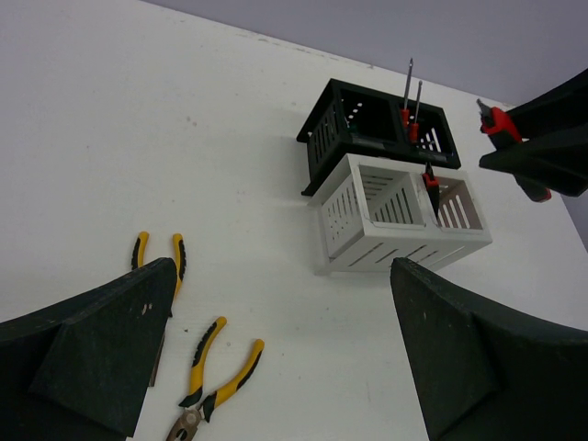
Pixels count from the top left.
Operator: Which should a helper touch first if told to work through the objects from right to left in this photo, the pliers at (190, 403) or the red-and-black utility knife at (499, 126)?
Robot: The red-and-black utility knife
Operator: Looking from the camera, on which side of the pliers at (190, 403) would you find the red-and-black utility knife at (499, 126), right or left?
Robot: Right
